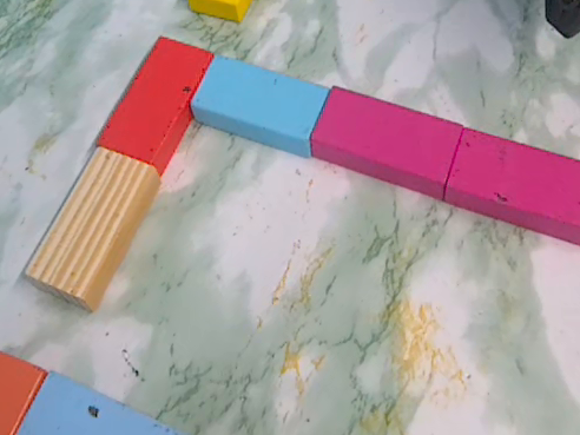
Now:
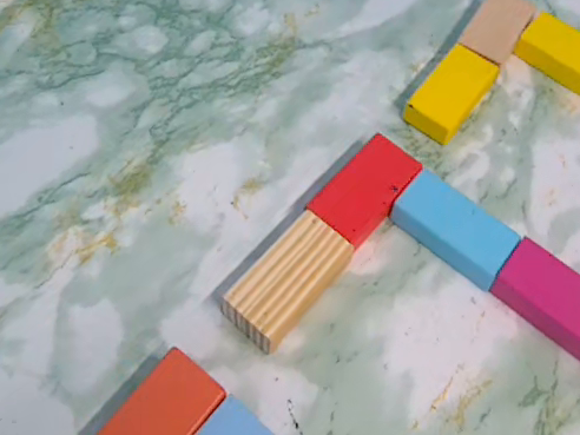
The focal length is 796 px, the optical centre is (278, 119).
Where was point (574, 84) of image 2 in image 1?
out of view
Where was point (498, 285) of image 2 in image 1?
[317, 148]
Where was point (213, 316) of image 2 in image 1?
[29, 295]
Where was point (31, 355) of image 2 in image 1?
out of view
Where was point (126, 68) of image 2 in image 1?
out of view
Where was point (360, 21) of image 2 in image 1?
out of view
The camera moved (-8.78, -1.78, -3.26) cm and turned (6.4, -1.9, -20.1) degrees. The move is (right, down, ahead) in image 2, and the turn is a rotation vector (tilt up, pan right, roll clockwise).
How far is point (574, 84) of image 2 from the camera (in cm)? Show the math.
Same point in image 1: out of view, so can't triangulate
Depth ≈ 46.0 cm
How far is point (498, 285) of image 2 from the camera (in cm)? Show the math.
Same point in image 1: (317, 148)
Lens distortion: small, but non-square pixels can throw off triangulation
Depth ≈ 37.2 cm
